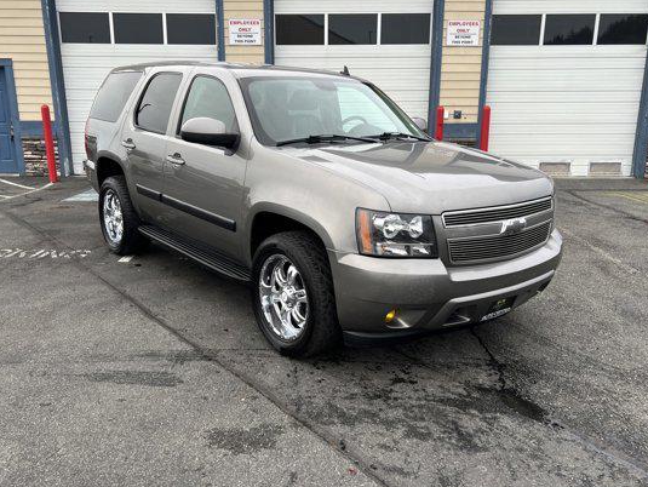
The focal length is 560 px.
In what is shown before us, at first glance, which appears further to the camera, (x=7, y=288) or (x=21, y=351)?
(x=7, y=288)

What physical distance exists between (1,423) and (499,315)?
2.91m

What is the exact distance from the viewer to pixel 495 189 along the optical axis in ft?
10.9

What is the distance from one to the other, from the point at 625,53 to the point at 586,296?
29.8 feet

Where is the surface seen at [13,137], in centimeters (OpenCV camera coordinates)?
(-669, -229, 1205)

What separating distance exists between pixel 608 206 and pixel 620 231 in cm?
195

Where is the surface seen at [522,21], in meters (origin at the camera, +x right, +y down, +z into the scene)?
(4.17, -4.66, 11.74)

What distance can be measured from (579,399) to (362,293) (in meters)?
1.46

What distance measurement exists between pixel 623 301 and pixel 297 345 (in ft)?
10.3

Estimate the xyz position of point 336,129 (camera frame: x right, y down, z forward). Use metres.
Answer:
(0.09, -0.87, 4.23)

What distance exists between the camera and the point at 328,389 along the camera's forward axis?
3338 mm

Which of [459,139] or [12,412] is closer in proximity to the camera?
[12,412]

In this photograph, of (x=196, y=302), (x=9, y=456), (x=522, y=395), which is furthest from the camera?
(x=196, y=302)

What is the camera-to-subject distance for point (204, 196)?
14.0ft

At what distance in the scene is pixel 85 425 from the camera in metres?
2.95

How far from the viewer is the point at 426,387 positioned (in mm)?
3399

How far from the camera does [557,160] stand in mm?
12366

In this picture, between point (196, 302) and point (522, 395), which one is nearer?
point (522, 395)

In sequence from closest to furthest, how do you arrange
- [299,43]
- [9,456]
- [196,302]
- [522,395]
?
[9,456], [522,395], [196,302], [299,43]

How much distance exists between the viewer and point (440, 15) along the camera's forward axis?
11430 mm

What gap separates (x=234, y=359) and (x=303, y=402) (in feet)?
2.39

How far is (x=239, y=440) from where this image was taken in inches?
112

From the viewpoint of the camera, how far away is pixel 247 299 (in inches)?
190
